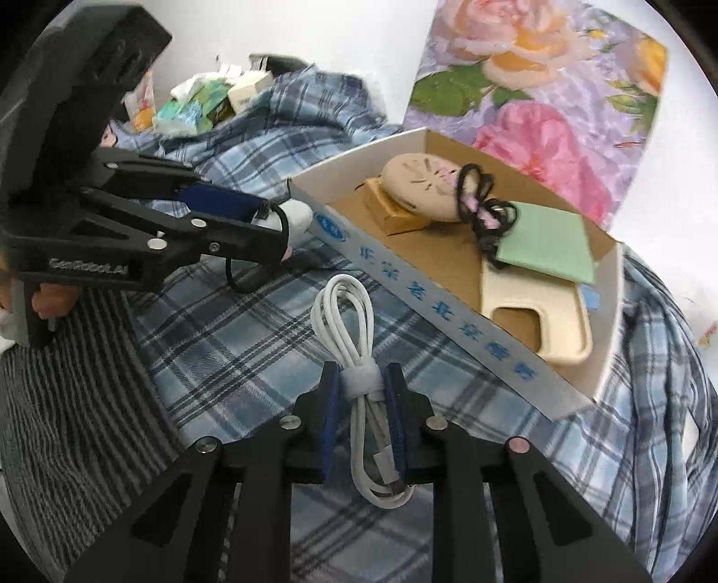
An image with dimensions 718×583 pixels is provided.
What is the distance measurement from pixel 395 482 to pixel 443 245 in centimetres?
16.5

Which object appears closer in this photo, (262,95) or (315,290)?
(315,290)

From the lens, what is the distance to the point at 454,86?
24.9cm

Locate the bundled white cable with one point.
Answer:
(359, 359)

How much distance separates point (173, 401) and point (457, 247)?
0.22 metres

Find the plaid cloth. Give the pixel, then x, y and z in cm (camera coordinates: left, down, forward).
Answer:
(225, 341), at (7.9, 2.5, 15.1)

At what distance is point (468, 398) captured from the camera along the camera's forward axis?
5.36 inches

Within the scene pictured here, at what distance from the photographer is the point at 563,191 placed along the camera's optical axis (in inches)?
8.58

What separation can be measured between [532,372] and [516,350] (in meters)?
0.02

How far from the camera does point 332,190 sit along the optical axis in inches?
8.67

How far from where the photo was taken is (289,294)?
175mm

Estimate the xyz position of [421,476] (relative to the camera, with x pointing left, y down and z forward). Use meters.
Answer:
(-0.018, 0.049, 0.063)

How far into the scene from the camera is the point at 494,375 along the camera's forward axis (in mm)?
143

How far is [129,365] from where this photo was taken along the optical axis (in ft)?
0.40

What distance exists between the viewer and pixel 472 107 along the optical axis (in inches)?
9.83

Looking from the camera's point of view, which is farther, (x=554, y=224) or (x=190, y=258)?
(x=554, y=224)

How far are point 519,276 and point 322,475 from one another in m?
0.17

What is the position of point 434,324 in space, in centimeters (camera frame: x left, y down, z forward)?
(-4.5, 1.4, 15.7)

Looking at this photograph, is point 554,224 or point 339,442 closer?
point 339,442
